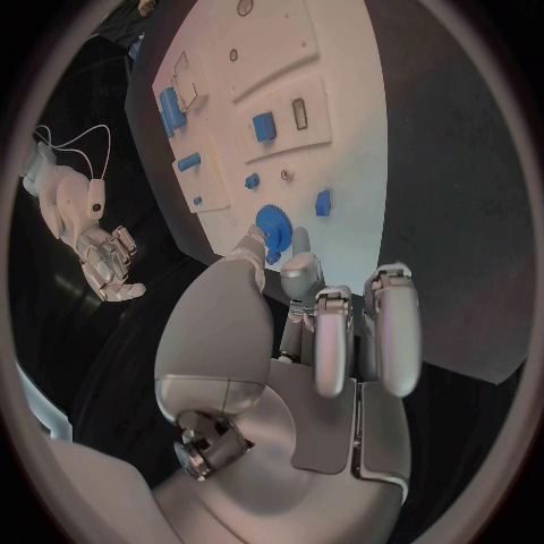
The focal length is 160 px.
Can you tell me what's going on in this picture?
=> A silvery robot hand holds a round blue part over a pale table scattered with other blue pieces and white boards, with a second robot hand off to the left.
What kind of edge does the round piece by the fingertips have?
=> A toothed, ridged edge
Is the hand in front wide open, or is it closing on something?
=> Its thumb and a finger are closed around a round blue piece, while the other fingers are held apart.
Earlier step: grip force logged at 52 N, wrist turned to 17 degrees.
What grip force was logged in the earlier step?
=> 52 N
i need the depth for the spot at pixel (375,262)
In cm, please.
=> 15.7
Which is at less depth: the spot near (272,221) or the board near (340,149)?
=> board
